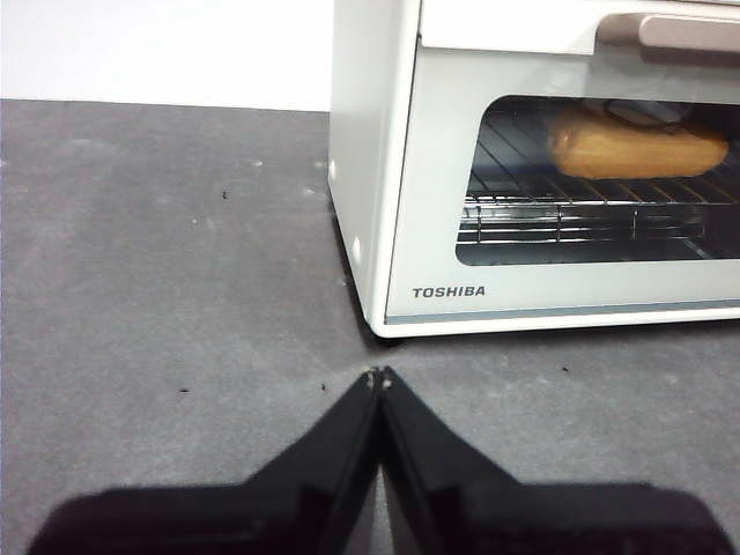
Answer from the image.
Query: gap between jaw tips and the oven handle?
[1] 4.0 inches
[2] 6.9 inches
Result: 2
